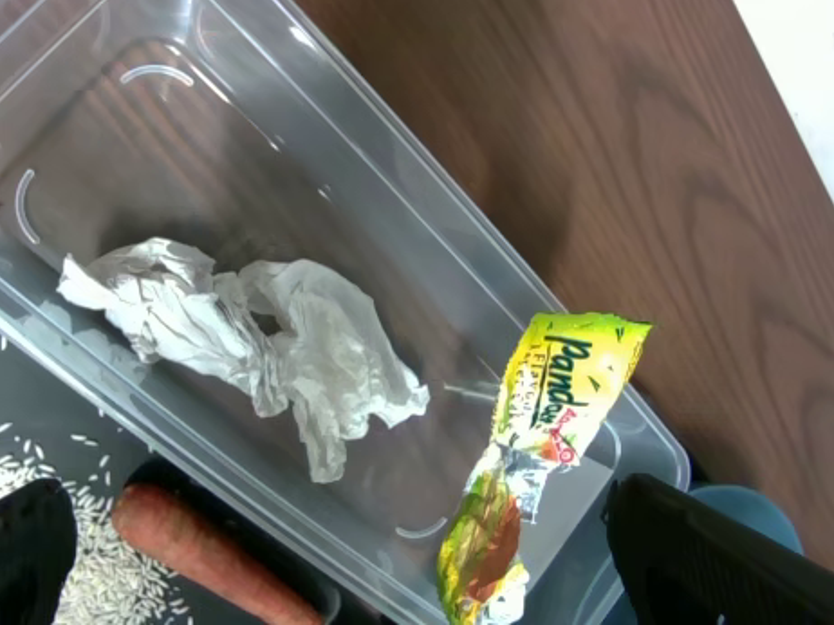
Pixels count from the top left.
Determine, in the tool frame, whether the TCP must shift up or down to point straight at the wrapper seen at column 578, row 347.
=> Move down.
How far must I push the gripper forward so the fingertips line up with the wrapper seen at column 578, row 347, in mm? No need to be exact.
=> Looks like 127 millimeters.
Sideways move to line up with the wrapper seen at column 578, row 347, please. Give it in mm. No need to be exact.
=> Probably 95 millimeters to the right.
